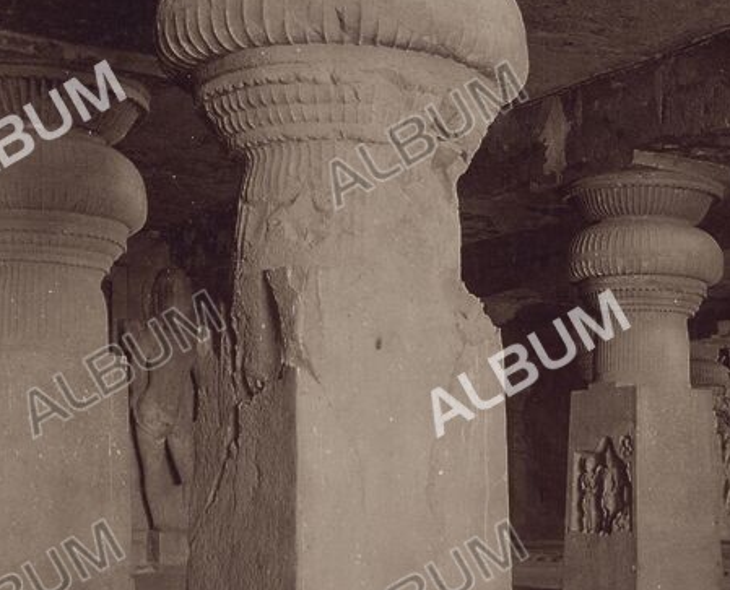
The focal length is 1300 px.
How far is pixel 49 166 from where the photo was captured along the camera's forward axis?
5.37 meters

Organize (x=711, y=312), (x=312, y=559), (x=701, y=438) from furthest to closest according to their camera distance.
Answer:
(x=711, y=312), (x=701, y=438), (x=312, y=559)

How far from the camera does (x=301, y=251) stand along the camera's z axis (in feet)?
10.7

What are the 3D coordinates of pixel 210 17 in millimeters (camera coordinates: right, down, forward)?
(-377, -690, 3360)

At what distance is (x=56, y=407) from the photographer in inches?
216

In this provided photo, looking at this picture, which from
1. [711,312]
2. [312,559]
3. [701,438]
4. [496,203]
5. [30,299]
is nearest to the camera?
[312,559]

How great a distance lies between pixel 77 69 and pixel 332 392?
2579 millimetres

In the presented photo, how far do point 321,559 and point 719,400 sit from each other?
12.6 m

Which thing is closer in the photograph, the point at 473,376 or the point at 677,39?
the point at 473,376

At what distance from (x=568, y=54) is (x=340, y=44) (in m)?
3.08

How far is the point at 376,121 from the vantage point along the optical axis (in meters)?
3.34

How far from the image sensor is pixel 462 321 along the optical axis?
3373 millimetres

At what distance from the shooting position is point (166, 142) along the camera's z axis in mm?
8130

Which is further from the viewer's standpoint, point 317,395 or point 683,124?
point 683,124

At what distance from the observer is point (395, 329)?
327cm

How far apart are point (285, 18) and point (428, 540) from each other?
1334 mm

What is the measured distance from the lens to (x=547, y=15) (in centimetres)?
560

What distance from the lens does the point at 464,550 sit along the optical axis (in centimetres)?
327

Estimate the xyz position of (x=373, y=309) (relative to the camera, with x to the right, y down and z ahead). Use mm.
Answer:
(23, 37, 3253)

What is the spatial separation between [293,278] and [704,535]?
4.21m

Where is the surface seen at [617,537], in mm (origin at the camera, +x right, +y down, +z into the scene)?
(1318, 1271, 6670)

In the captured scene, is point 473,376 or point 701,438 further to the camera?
point 701,438

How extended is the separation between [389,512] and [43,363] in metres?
2.70
